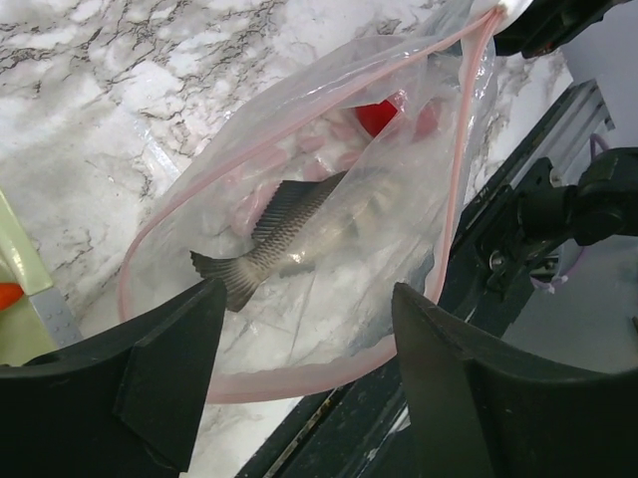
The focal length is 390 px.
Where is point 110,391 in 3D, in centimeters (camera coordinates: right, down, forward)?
(-3.8, 2.7, 6.9)

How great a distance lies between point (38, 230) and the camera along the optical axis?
23.4cm

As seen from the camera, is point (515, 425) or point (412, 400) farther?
point (412, 400)

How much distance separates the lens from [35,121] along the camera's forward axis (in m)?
0.237

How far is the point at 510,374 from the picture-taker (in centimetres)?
6.2

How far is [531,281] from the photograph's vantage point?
19.66 inches

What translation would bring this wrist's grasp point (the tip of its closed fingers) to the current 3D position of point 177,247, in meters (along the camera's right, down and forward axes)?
(-0.095, -0.016, 0.126)

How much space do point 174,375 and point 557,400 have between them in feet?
0.282

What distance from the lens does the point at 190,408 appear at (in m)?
0.112

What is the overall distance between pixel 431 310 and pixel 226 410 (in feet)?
0.750

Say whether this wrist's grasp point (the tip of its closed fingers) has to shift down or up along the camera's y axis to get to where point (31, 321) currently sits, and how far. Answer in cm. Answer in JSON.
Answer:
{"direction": "down", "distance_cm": 2.7}

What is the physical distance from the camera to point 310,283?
12.96 inches

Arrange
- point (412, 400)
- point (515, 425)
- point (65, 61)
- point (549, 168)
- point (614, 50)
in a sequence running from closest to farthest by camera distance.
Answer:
1. point (515, 425)
2. point (412, 400)
3. point (65, 61)
4. point (549, 168)
5. point (614, 50)

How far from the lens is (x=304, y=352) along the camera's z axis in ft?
1.060

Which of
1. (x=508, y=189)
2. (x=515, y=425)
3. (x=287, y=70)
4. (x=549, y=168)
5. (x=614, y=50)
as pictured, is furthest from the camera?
(x=614, y=50)

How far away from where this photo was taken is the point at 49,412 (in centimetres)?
5.5

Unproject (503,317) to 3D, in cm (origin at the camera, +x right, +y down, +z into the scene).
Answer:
(21.7, 8.8, 46.3)

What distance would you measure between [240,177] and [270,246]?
0.205 feet

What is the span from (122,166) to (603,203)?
428 mm

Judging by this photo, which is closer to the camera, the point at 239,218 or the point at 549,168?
the point at 239,218

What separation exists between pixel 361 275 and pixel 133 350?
0.932 ft

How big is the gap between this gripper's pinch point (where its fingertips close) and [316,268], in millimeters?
179

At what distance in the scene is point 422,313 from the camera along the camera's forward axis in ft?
0.354

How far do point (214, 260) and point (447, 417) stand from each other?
0.690 ft

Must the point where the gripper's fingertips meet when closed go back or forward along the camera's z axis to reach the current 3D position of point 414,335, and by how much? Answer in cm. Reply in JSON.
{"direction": "back", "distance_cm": 3.7}

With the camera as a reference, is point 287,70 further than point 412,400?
Yes

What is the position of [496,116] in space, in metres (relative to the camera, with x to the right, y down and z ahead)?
(0.221, -0.161, 0.489)
